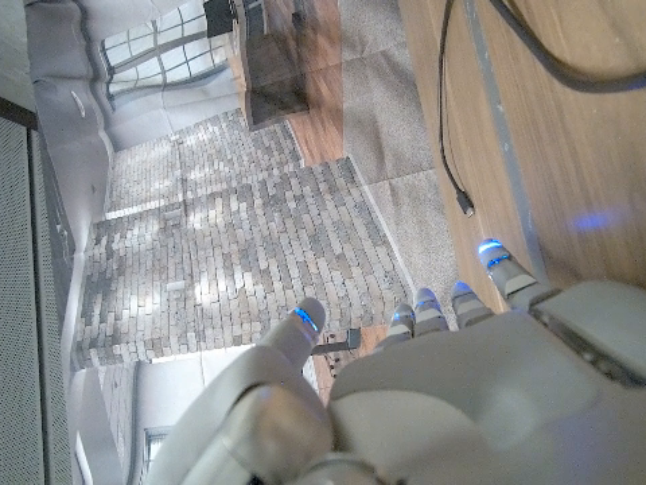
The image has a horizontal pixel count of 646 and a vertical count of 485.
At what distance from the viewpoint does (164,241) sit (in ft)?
2.078

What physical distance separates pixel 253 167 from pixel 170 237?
21.7 cm

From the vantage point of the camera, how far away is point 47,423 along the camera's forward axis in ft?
4.108

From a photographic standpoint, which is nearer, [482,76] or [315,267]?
[482,76]

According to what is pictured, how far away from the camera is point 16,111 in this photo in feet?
4.656

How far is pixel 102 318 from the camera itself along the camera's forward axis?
66.1cm

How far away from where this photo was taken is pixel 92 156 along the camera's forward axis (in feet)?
2.317

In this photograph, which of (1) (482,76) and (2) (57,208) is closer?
(1) (482,76)

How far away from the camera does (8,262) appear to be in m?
1.274

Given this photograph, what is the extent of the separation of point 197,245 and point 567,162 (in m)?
0.601

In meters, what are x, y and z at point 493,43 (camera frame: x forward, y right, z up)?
(0.183, 0.107, 0.114)

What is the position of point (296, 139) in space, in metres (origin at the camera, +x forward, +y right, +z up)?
(0.563, -0.045, 0.172)

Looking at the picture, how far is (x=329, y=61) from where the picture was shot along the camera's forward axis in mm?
565

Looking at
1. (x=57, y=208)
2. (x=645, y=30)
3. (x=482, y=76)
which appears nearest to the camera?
(x=645, y=30)

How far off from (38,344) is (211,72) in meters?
1.327

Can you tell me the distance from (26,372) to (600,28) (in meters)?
1.755

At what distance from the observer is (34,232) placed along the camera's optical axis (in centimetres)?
139.0

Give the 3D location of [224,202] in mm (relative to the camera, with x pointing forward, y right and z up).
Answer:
(602, -188, 69)

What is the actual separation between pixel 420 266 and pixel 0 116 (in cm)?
177.7

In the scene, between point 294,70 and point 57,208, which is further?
point 57,208

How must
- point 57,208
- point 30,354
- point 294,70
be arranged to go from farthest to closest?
1. point 30,354
2. point 57,208
3. point 294,70

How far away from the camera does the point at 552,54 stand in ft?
0.413

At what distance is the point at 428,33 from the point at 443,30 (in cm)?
8.4
